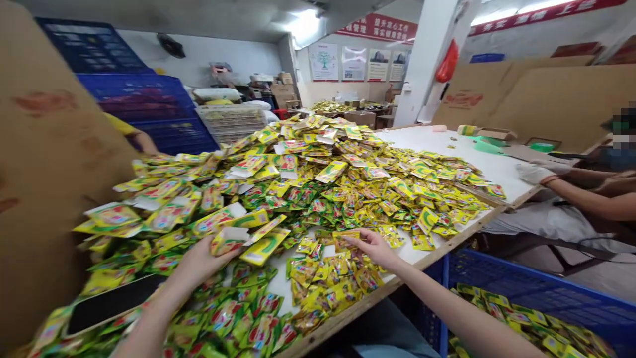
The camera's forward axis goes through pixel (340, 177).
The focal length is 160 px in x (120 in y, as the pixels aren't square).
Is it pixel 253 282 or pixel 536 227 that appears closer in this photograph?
pixel 253 282

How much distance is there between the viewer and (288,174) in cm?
52.3

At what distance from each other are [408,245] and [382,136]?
123.1 cm

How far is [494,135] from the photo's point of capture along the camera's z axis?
2257 mm

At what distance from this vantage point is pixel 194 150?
1.464m

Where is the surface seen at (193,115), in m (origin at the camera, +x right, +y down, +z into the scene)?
(-1.333, -0.744, 1.440)

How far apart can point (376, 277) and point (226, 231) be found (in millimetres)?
365

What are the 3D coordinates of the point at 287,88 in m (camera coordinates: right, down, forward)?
(-1.276, -2.875, 3.839)

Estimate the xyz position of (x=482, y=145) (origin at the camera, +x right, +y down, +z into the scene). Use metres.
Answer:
(1.035, -0.304, 1.141)

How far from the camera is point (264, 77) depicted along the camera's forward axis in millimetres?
3646

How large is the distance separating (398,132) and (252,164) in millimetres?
1387

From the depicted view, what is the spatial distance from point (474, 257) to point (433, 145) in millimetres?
1043

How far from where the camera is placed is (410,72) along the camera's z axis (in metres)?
1.590

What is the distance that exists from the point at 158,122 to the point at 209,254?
1.792 meters

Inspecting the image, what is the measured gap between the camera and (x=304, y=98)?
397.6 cm

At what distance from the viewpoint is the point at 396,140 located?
136.2 centimetres

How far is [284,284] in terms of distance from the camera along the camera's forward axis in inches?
14.48

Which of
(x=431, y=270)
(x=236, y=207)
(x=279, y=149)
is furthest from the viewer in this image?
(x=431, y=270)

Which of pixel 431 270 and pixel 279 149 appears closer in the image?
pixel 279 149

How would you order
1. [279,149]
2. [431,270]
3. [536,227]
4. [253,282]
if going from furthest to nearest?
[536,227] > [431,270] > [279,149] > [253,282]

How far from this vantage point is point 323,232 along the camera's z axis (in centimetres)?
46.3

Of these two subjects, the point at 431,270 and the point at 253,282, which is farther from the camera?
the point at 431,270

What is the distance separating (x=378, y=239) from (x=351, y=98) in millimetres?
4582
